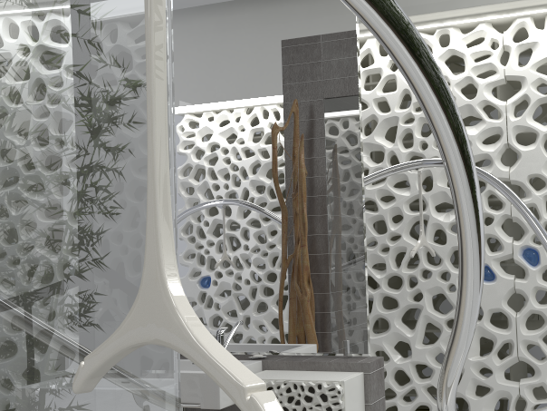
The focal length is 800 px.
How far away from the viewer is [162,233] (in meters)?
0.86

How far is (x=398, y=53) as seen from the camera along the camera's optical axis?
124 cm

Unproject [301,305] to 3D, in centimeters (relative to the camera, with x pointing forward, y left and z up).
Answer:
(378, -13, -47)

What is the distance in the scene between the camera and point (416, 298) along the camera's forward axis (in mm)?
6989

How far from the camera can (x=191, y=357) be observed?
0.79 meters

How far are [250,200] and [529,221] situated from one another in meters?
1.68

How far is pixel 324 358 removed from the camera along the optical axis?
145 inches

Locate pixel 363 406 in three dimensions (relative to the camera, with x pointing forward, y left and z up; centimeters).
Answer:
(348, -39, -88)

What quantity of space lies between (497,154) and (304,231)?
238 cm

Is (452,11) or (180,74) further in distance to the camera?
(452,11)

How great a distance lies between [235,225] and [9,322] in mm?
2354

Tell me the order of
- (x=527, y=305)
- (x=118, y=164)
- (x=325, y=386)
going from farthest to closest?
(x=527, y=305)
(x=325, y=386)
(x=118, y=164)

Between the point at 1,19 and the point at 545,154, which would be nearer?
the point at 1,19

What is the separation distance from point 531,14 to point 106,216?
4.43 metres

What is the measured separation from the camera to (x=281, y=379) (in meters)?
3.42

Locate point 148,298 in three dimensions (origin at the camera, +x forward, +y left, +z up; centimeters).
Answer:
(87, 13, -10)

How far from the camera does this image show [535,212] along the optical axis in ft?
21.6

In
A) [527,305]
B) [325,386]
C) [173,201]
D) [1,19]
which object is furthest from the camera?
[527,305]

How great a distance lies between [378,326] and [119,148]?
4.78 m

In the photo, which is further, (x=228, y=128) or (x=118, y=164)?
(x=228, y=128)

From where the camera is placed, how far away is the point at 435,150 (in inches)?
229

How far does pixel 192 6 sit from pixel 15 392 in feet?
9.32

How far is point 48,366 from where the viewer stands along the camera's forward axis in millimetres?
1721
